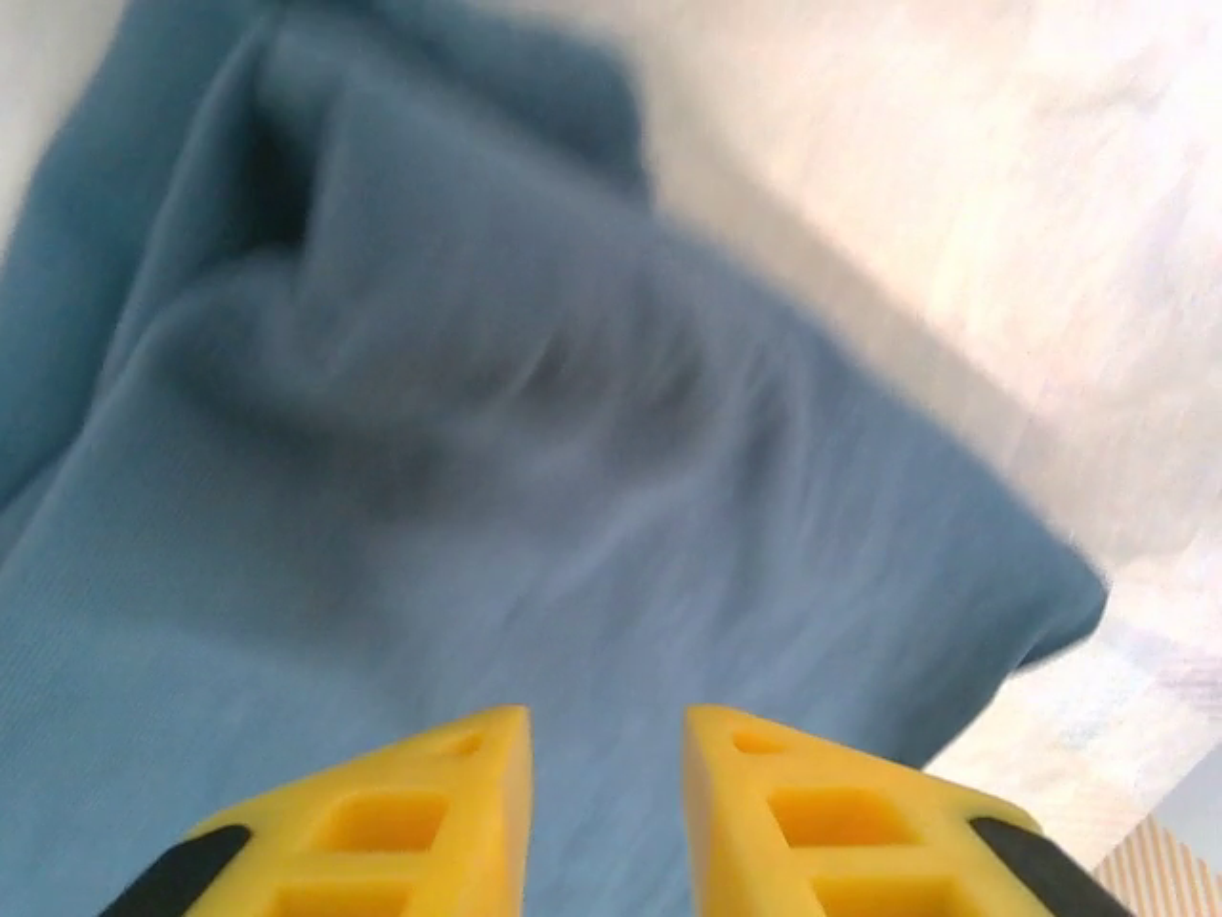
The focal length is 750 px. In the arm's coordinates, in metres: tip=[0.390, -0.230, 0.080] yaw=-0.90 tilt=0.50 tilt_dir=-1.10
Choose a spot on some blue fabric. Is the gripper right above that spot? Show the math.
Blue fabric: pixel (396, 438)
Where the gripper would land: (458, 517)
Error right in the picture ~ -0.009 m
Error up in the picture ~ 0.018 m
Picture right, in the arm's axes = (cos(yaw), sin(yaw)) = (cos(-0.90), sin(-0.90)) = (0.622, -0.783)
Picture up, in the arm's axes = (-sin(yaw), cos(yaw)) = (0.783, 0.622)
Move = error right * picture right + error up * picture up = -0.009 * (0.622, -0.783) + 0.018 * (0.783, 0.622) = (0.008, 0.018) m
Goal = tip + move = (0.390, -0.230) + (0.008, 0.018) = (0.398, -0.212) m
Length of the move = sqrt(0.008**2 + 0.018**2) = 0.01970 m
Lined up (within 0.02 m)? 0.01970 < 0.02, so yes
